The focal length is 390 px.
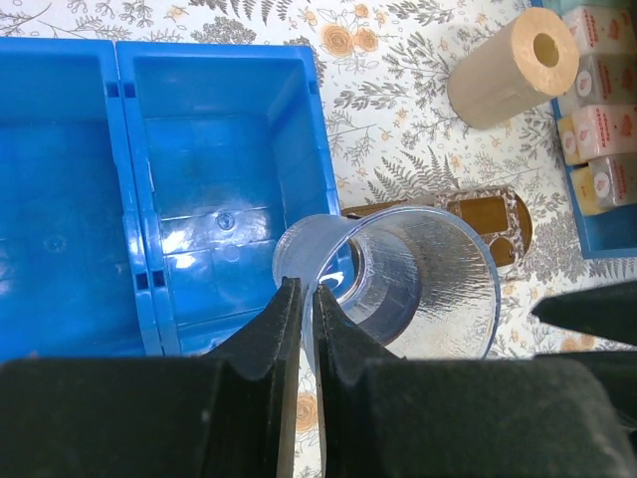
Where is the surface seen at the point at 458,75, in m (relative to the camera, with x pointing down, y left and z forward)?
(-0.216, -0.191, 0.501)

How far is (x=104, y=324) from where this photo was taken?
0.349 metres

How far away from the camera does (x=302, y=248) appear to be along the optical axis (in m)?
0.173

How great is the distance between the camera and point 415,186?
1.594ft

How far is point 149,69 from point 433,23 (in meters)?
0.404

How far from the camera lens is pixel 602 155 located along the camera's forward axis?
1.707ft

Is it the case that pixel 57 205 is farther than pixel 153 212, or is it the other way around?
pixel 57 205

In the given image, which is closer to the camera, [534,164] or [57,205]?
[57,205]

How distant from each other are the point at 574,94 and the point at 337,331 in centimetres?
63.2

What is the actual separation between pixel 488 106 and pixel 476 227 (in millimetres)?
196

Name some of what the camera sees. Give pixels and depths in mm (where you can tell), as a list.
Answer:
- beige roll (507, 71): 433 mm
- clear cup (429, 270)
- blue bin (219, 148): 401 mm

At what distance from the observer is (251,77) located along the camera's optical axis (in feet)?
1.098

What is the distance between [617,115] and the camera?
0.534m

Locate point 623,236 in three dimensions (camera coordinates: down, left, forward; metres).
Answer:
(-0.009, -0.480, 0.591)

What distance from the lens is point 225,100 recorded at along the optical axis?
36.7 cm

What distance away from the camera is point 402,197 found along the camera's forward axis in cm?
47.8

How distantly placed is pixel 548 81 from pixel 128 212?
0.457 meters

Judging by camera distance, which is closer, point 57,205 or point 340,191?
point 57,205
